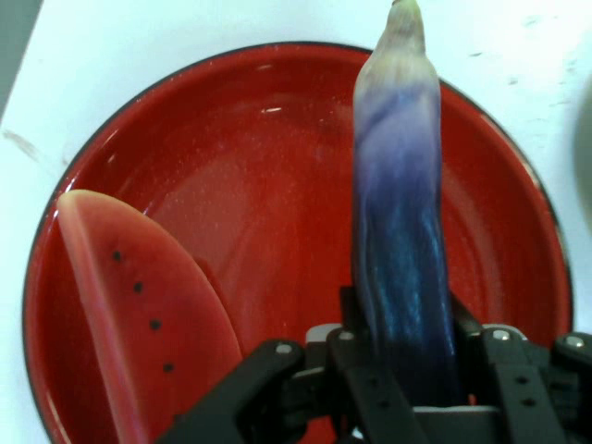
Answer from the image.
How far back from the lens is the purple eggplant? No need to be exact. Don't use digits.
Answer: one hundred fifty-two millimetres
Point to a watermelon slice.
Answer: 139,324
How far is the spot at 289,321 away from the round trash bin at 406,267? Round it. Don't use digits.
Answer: not in this picture
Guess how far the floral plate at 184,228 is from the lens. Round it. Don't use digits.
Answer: not visible
